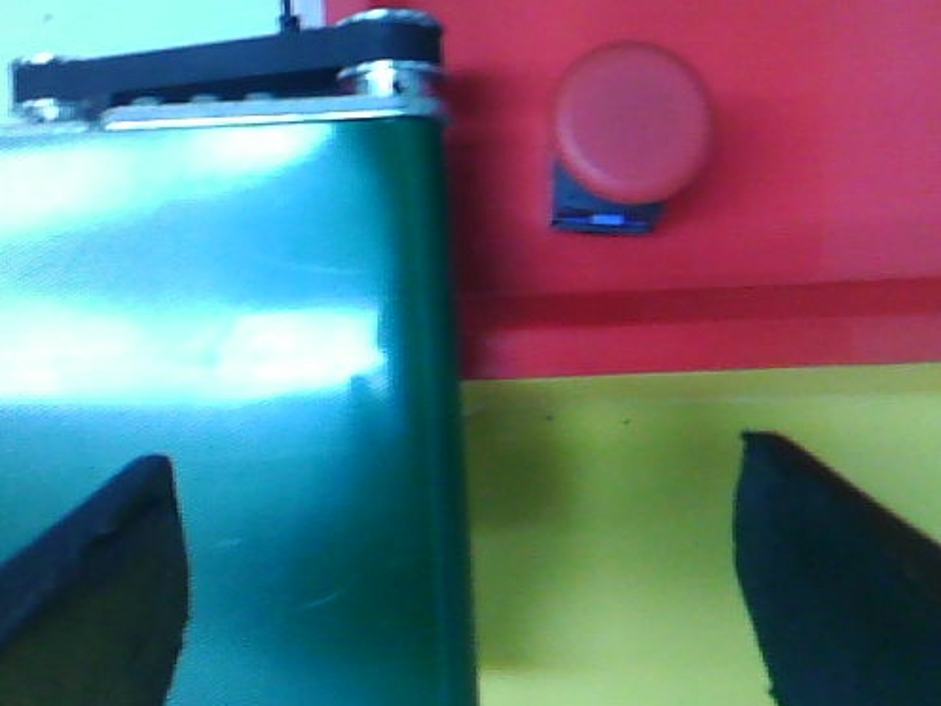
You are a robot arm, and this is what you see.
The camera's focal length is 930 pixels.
Suppose another picture is butted against this photo's left edge. Is the red button @ column 634, row 122 nearer that shared border than the opposite edge?
Answer:
No.
If the red button @ column 634, row 122 were pushed to the right in the image, would it end up nearer the photo's centre?
Answer:
No.
